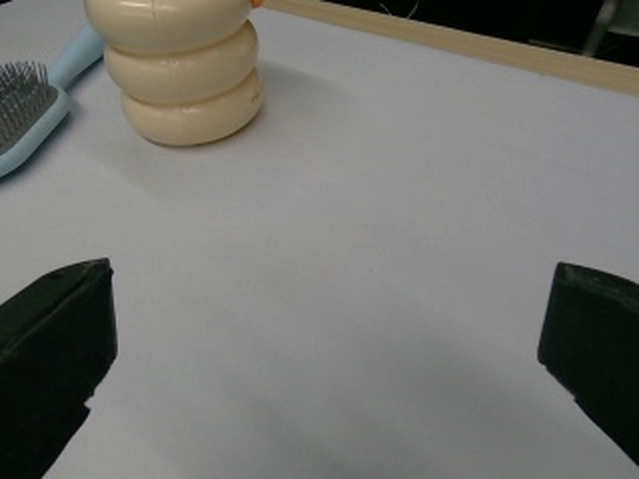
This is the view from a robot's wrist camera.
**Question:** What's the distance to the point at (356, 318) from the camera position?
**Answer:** 20.3 cm

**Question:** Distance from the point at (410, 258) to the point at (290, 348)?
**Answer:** 7.8 cm

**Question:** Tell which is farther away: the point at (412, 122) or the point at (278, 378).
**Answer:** The point at (412, 122)

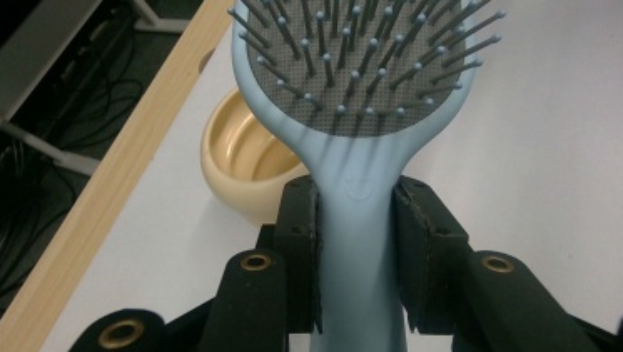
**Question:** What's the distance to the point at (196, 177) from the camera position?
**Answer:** 34.9 cm

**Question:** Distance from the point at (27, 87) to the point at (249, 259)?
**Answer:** 173.3 cm

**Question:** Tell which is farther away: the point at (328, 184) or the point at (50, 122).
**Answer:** The point at (50, 122)

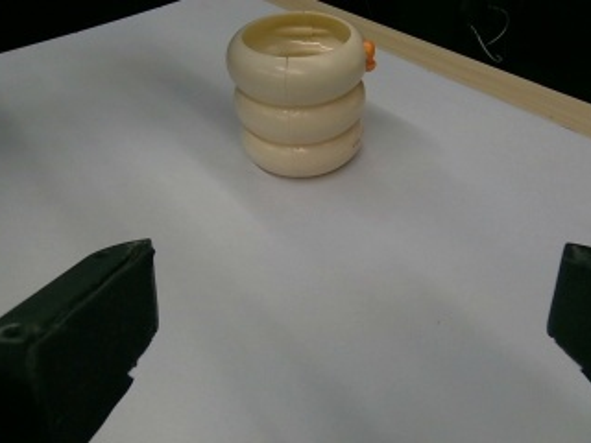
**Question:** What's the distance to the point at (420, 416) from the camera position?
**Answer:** 19.9 cm

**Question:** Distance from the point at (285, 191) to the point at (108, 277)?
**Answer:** 24.9 cm

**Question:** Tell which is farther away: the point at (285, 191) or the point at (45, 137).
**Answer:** The point at (45, 137)

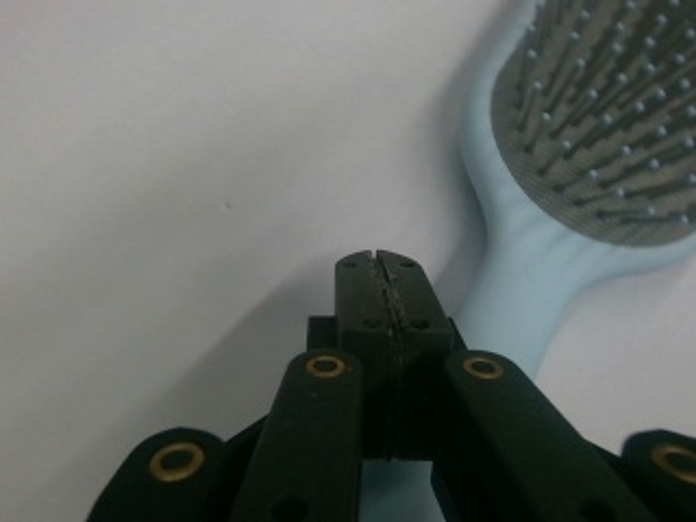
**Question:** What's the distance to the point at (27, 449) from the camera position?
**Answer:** 10.6 cm

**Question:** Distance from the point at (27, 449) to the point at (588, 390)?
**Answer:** 13.5 cm

